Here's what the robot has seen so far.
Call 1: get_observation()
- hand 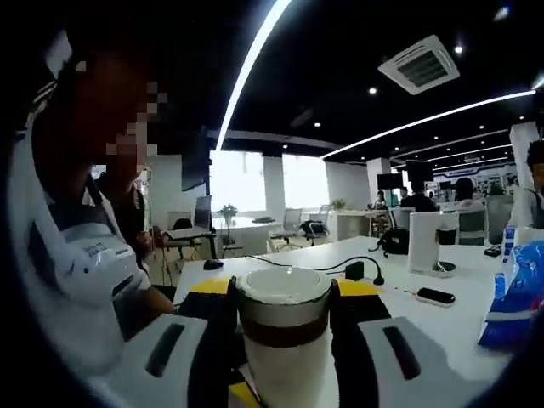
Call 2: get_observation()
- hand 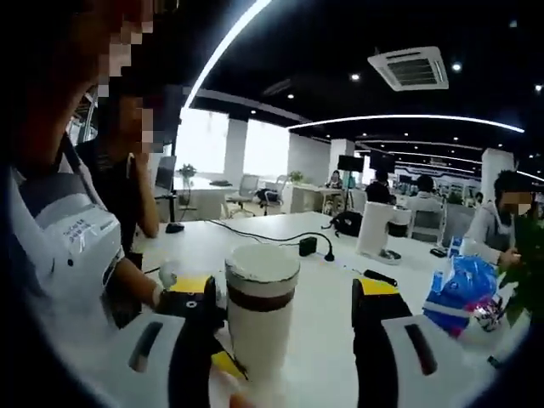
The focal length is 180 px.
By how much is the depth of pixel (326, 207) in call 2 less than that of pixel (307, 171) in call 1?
1.62 m
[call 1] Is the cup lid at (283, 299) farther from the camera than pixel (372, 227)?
no
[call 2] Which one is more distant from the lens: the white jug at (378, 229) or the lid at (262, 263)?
the white jug
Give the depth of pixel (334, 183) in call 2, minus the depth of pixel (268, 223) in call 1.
1.74 m
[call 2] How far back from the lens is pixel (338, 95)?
3.44 m
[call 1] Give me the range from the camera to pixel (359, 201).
5.90 m
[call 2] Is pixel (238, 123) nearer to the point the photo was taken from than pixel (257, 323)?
no
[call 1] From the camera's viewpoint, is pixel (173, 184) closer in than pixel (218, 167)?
yes
